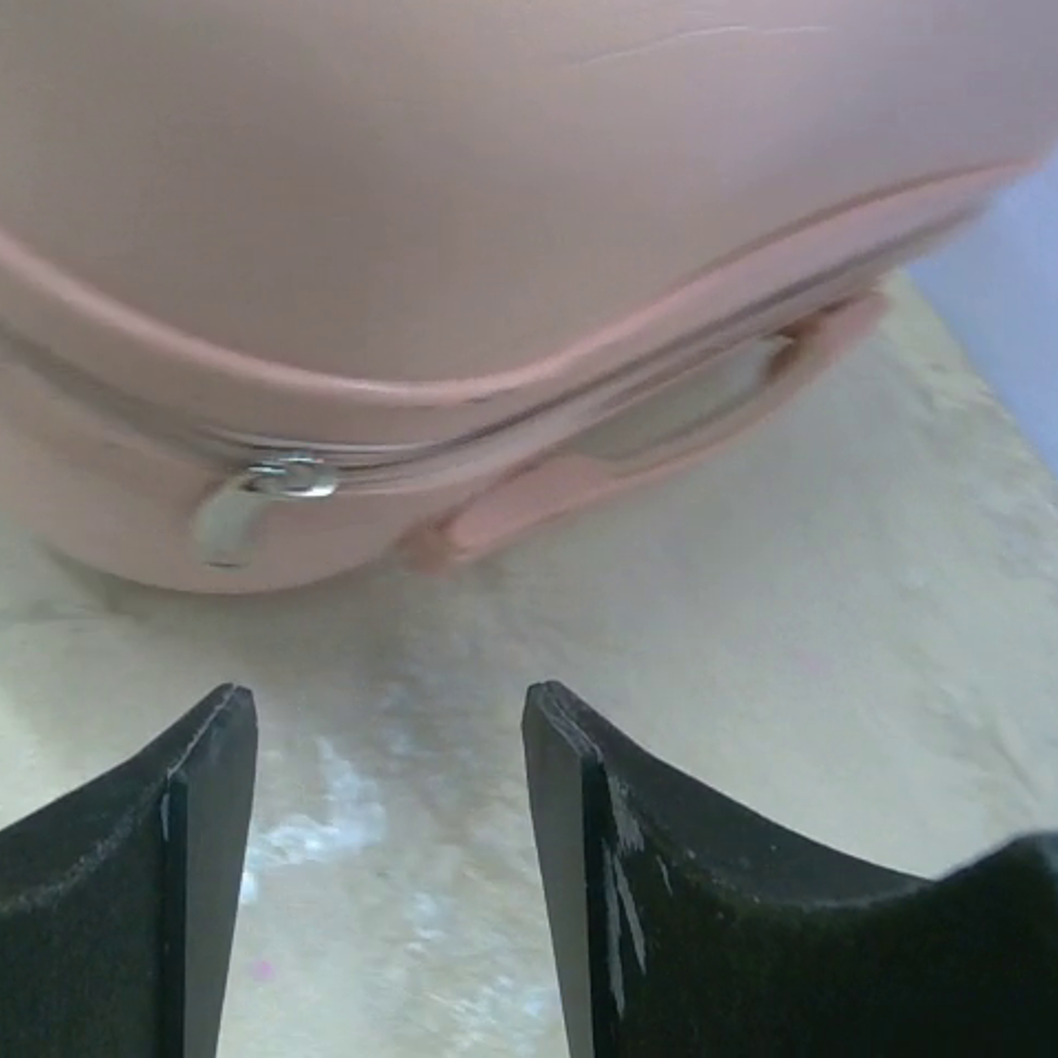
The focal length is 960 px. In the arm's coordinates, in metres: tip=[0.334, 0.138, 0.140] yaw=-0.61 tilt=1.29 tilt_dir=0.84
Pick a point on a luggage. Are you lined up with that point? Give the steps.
Luggage: at (342, 276)
Where the gripper would land if it went straight down: (188, 910)
Gap right in the picture ≈ -0.023 m (measured parallel to the ground, though from here the point appears right of the landing spot)
Gap up in the picture ≈ 0.059 m
Picture right, in the arm's axes = (cos(yaw), sin(yaw)) = (cos(-0.61), sin(-0.61)) = (0.820, -0.573)
Picture up, in the arm's axes = (-sin(yaw), cos(yaw)) = (0.573, 0.820)
Move = gap right × picture right + gap up × picture up = -0.023 × (0.820, -0.573) + 0.059 × (0.573, 0.820) = (0.015, 0.062) m
New position = tip + move = (0.334, 0.138) + (0.015, 0.062) = (0.349, 0.200) m
Length of the move = √(0.015² + 0.062²) = 0.064 m
Lined up (within 0.02 m)? 0.064 ≥ 0.02, so no
